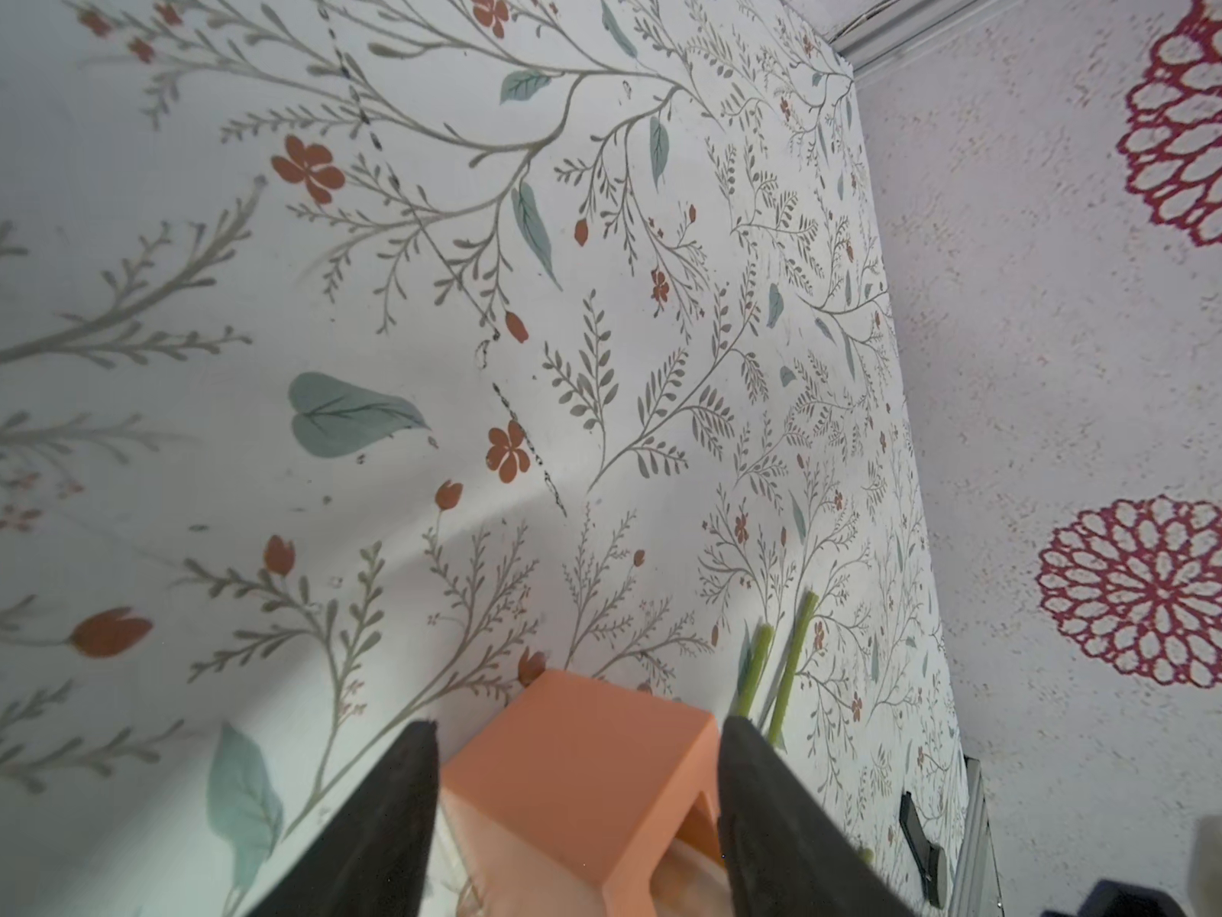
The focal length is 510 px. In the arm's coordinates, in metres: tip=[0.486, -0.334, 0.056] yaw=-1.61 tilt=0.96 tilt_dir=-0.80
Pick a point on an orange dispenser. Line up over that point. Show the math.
Orange dispenser: pixel (588, 813)
Spot straight below the gripper: (457, 694)
Gap right in the picture: about 0.000 m
Gap up in the picture: about -0.012 m
Picture right, in the arm's axes = (cos(yaw), sin(yaw)) = (cos(-1.61), sin(-1.61)) = (-0.039, -0.999)
Picture up, in the arm's axes = (-sin(yaw), cos(yaw)) = (0.999, -0.039)
Move = gap right * picture right + gap up * picture up = 0.000 * (-0.039, -0.999) + (-0.012) * (0.999, -0.039) = (-0.012, 0.000) m
New position = tip + move = (0.486, -0.334) + (-0.012, 0.000) = (0.474, -0.334) m
Length of the move = sqrt((-0.012)^2 + 0.000^2) = 0.012 m
Lined up before the move (within 0.02 m)? 0.012 < 0.02, so yes
